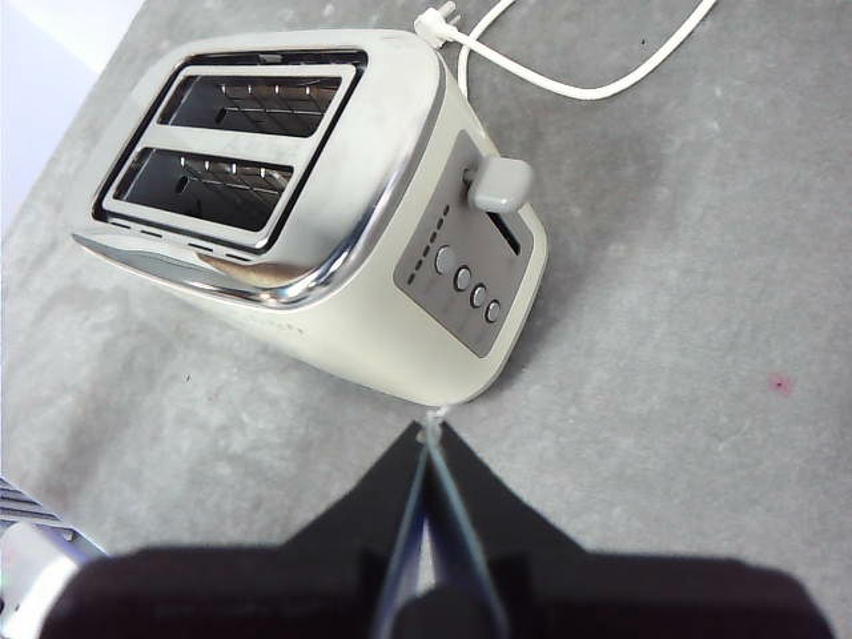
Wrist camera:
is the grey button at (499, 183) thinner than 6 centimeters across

Yes

